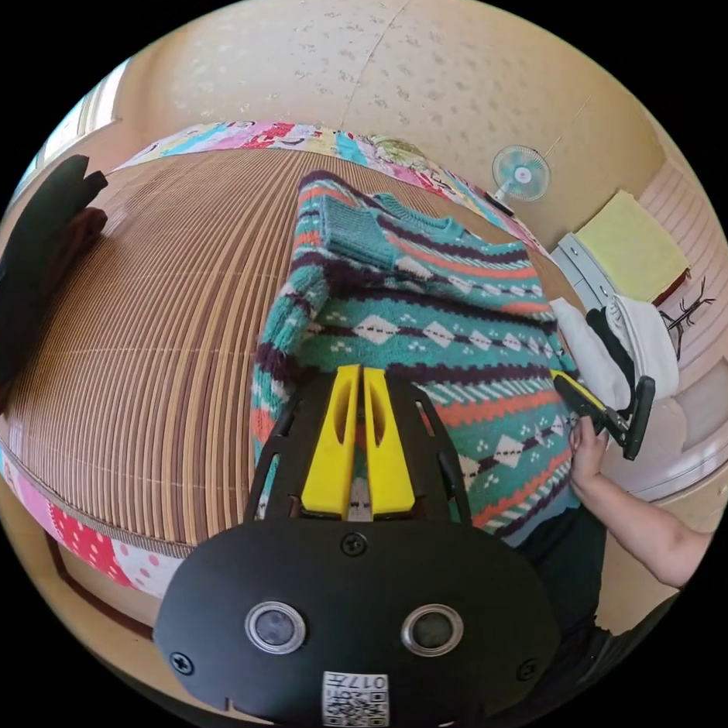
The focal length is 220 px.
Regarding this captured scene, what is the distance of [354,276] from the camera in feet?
0.808

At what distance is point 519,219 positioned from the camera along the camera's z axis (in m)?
1.318

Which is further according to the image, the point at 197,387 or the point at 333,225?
the point at 333,225

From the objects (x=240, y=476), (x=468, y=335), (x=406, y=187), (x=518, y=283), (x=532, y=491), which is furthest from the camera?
(x=406, y=187)

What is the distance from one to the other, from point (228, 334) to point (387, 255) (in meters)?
0.213

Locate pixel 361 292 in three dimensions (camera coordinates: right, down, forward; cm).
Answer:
(-0.3, -8.7, 25.6)

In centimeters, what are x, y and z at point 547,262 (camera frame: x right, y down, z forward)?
(105.0, -60.2, 91.3)

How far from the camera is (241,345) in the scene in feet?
0.613

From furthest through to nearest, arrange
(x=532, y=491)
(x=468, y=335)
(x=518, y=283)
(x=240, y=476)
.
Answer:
1. (x=518, y=283)
2. (x=468, y=335)
3. (x=532, y=491)
4. (x=240, y=476)

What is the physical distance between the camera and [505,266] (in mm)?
443

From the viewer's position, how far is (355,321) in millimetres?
233

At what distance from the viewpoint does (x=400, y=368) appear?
8.68 inches

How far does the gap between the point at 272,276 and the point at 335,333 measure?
10.9cm

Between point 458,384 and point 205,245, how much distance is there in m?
0.377

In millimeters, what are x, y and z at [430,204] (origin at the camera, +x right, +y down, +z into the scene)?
(223, -537, 605)

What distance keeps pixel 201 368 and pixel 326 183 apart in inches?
13.12

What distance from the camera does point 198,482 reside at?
0.122m

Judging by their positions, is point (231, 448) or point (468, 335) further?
point (468, 335)

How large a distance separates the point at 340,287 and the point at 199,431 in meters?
0.201

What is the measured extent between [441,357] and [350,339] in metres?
0.111

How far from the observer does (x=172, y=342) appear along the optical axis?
16.3cm

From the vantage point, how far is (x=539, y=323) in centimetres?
40.3

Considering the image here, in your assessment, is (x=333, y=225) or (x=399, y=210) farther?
(x=399, y=210)
